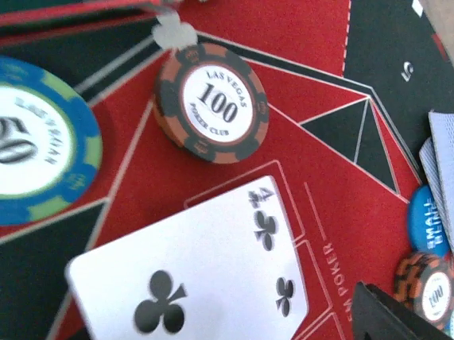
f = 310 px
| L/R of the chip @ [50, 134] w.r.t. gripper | Left |
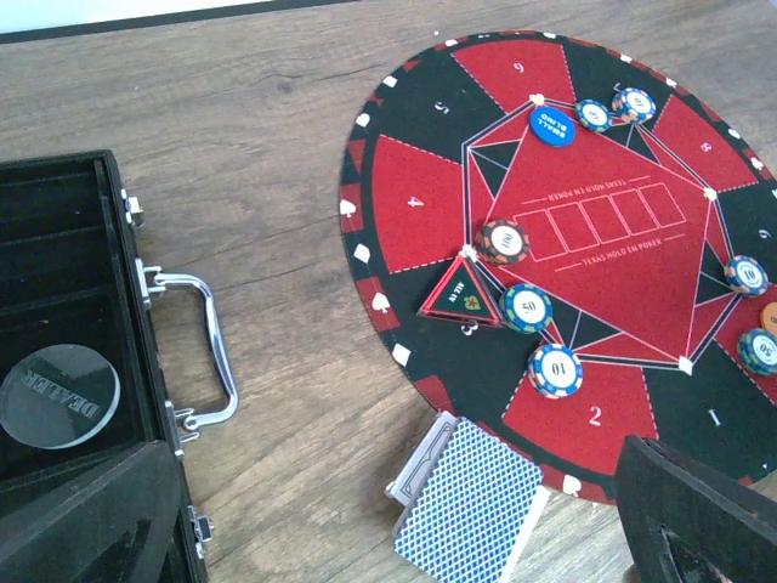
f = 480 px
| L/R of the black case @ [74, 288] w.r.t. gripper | Left |
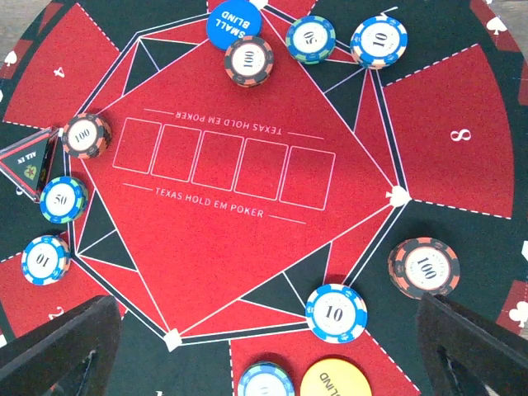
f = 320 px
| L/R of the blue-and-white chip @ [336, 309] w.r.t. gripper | Right |
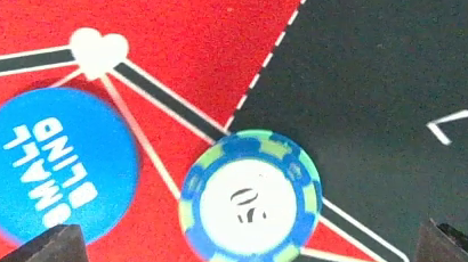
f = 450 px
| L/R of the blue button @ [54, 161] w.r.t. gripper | Left |
